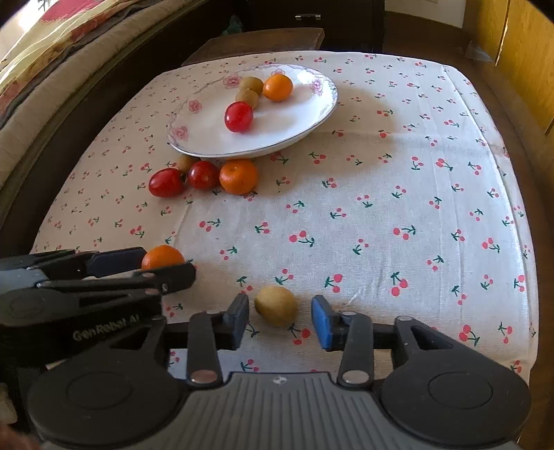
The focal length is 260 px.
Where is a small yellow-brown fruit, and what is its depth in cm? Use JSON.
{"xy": [276, 303], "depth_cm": 13.8}
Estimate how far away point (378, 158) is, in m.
0.219
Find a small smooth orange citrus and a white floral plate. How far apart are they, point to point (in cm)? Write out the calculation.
Small smooth orange citrus: pixel (237, 174), depth ≈ 20.9 cm
White floral plate: pixel (197, 130), depth ≈ 26.5 cm
Difference in the image plane ≈ 9.2 cm
Depth difference = 26.5 - 20.9 = 5.6 cm
Total distance = √(difference in the image plane² + depth difference²) = √(9.2² + 5.6²) = 10.8 cm
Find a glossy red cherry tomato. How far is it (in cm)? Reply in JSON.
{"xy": [239, 114], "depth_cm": 23.8}
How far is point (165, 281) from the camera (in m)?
0.151
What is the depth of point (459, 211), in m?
0.179
